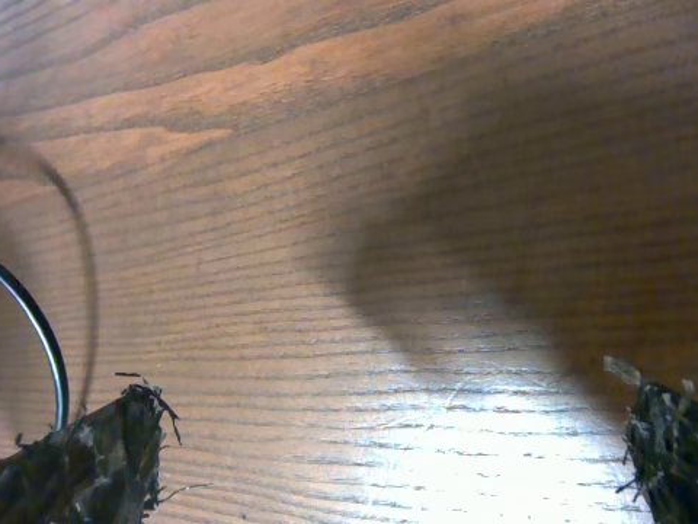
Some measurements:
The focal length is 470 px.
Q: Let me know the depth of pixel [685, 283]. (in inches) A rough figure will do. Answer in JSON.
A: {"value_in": 4}
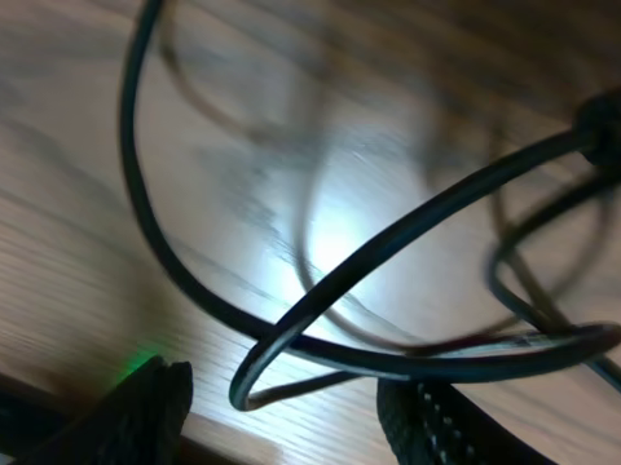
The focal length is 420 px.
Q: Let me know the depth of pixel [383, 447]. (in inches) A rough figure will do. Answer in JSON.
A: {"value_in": 8}
